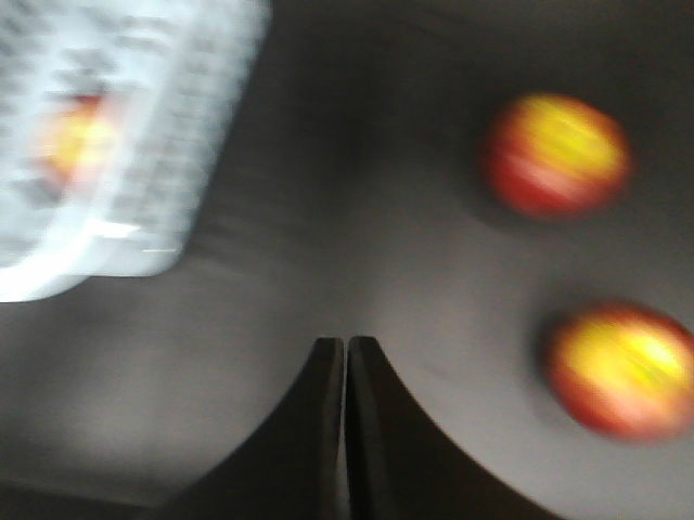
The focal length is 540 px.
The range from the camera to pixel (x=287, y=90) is 41.1 cm.
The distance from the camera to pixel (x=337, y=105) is 40.6 cm.
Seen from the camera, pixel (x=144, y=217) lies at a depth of 31.6 cm.
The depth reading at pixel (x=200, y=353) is 37.9 cm.
